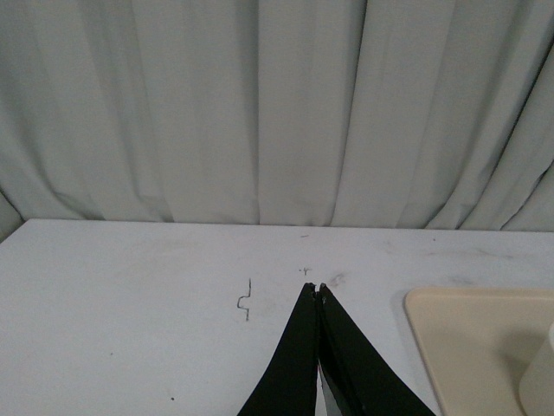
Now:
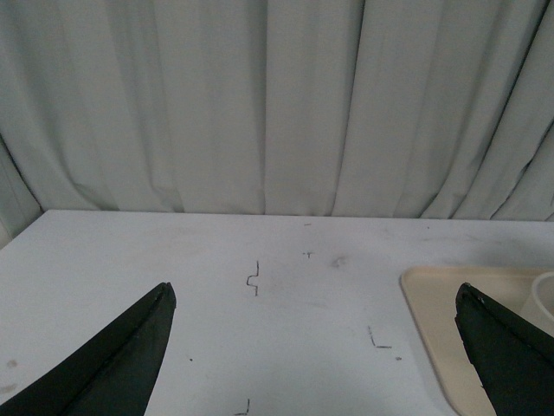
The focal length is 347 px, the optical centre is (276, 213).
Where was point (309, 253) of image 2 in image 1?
[306, 270]
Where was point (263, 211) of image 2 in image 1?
[257, 221]
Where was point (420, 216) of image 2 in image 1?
[425, 226]
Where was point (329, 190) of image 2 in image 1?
[328, 200]
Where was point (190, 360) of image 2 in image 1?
[172, 399]
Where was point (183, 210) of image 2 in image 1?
[173, 219]
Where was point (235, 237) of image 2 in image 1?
[227, 250]
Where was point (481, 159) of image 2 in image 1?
[493, 168]
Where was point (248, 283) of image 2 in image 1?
[239, 306]
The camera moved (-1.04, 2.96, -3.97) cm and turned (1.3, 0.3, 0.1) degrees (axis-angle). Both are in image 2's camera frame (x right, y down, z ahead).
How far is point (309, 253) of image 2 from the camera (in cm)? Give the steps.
Match in image 1: (306, 270)
Lens distortion: small
With the camera's turn undone = (306, 270) rotated by (-1.3, -0.3, -0.1) degrees = (304, 278)
Disparity in y = 278 - 253 = 25 px
Pixels from centre = 278 - 213 = 65 px
Depth = (focal length * move down - pixels from centre * move ahead) / disparity = (347 * 2.96 - 65 * (-3.97)) / 25 = (1027.12 - (-258.05)) / 25 = 1285.17 / 25 = 51.4 cm
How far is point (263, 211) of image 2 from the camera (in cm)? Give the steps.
Match in image 1: (257, 221)
Lens distortion: small
With the camera's turn undone = (257, 221) rotated by (-1.3, -0.3, -0.1) degrees = (255, 229)
Disparity in y = 229 - 211 = 18 px
Pixels from centre = 229 - 213 = 16 px
Depth = (focal length * move down - pixels from centre * move ahead) / disparity = (347 * 2.96 - 16 * (-3.97)) / 18 = (1027.12 - (-63.52)) / 18 = 1090.64 / 18 = 60.6 cm
